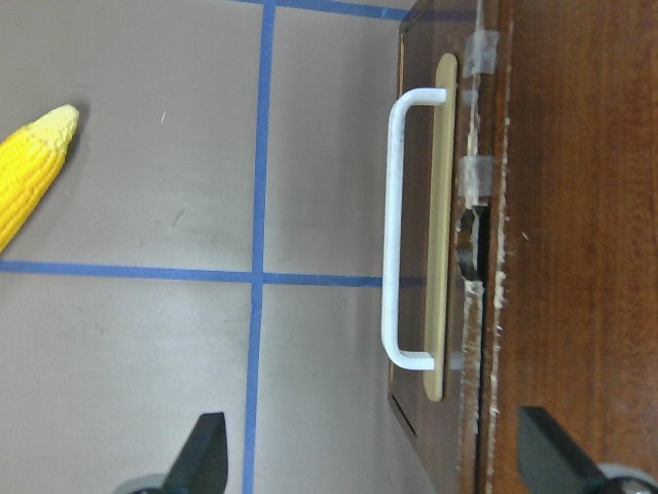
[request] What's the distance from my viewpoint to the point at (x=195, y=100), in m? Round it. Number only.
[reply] 0.41
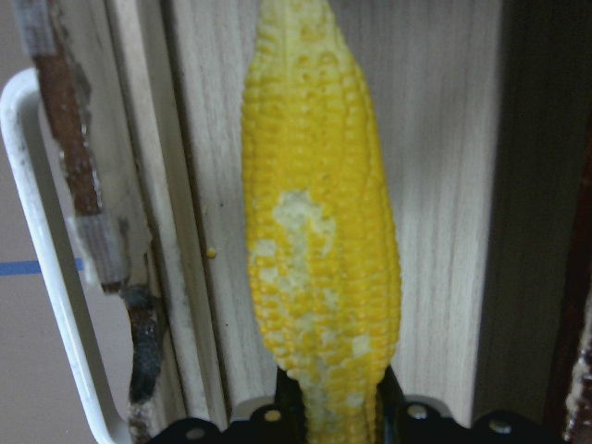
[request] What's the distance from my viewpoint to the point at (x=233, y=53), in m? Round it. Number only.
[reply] 0.17
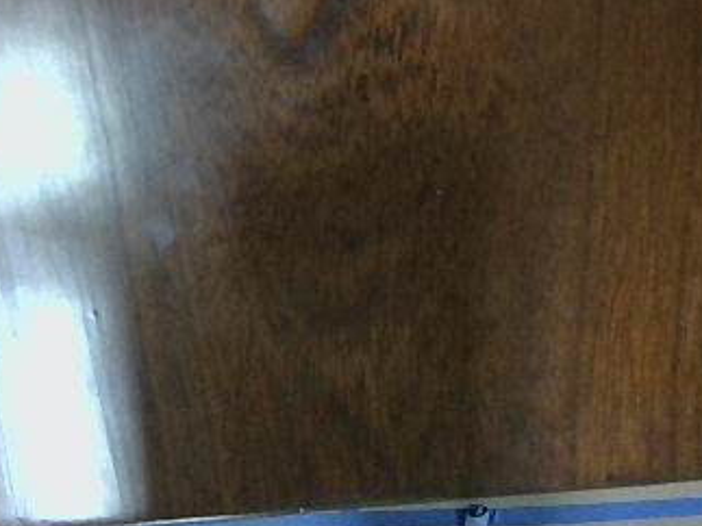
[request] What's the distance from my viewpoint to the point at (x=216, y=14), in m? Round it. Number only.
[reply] 0.22
